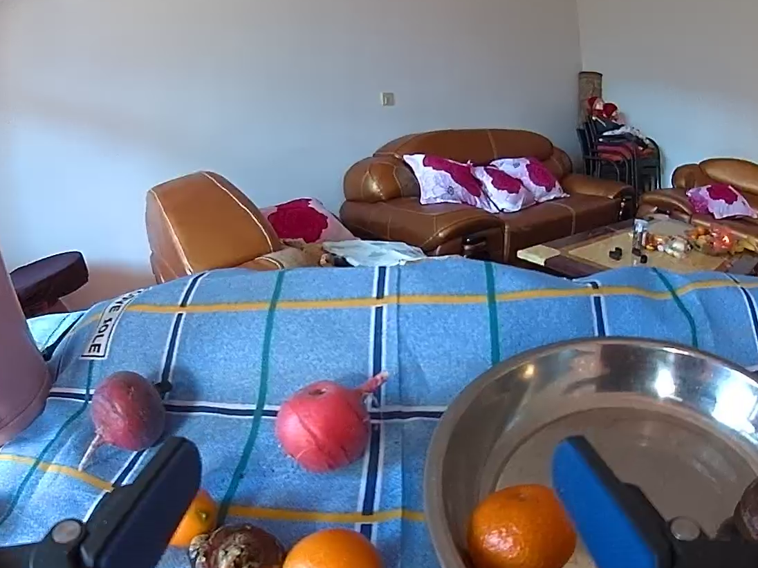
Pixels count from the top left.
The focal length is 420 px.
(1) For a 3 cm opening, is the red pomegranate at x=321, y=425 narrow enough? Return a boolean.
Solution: false
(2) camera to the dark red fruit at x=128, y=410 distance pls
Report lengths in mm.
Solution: 223 mm
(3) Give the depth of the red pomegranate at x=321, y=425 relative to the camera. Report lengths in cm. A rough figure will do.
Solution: 20 cm
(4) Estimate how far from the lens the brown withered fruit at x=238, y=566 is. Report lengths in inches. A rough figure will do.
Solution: 6 in
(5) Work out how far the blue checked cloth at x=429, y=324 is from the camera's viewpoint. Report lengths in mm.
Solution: 283 mm
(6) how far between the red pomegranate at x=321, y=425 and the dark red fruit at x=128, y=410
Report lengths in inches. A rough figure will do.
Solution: 5 in
